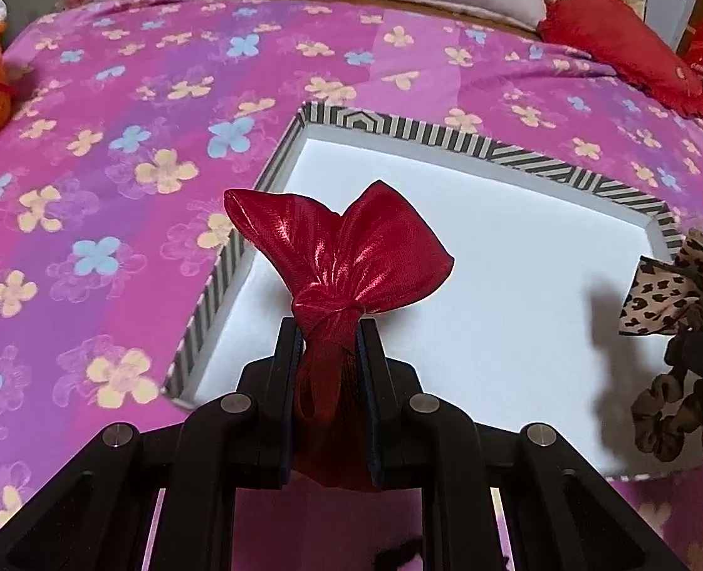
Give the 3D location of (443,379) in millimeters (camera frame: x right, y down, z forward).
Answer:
(49, 51, 199)

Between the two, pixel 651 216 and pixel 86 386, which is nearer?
pixel 86 386

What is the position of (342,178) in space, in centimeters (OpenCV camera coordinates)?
(-0.6, -7.6, 26.8)

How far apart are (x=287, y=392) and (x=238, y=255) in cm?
13.0

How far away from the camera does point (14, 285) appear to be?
0.192 m

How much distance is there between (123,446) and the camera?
2.45 inches

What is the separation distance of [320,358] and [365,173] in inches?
7.74

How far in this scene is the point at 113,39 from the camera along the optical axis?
38.2cm

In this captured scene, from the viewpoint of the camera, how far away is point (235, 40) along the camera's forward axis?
1.231 feet

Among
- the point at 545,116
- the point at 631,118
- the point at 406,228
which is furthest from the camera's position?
the point at 631,118

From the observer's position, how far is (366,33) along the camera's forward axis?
16.69 inches

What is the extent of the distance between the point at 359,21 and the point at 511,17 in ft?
1.375

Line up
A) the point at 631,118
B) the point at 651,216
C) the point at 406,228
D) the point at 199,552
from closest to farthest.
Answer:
the point at 199,552
the point at 406,228
the point at 651,216
the point at 631,118

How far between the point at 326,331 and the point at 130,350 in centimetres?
14.0

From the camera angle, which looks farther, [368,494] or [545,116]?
[545,116]

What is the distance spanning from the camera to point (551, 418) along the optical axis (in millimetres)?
190

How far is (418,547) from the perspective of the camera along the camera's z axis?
151 mm

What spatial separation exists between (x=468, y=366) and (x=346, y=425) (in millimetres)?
119

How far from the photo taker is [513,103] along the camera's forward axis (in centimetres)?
36.6

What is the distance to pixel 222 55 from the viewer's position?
0.361 m

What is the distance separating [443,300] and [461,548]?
184 millimetres

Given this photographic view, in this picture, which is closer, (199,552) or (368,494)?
(199,552)

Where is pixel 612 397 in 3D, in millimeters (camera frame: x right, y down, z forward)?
(166, 76, 198)
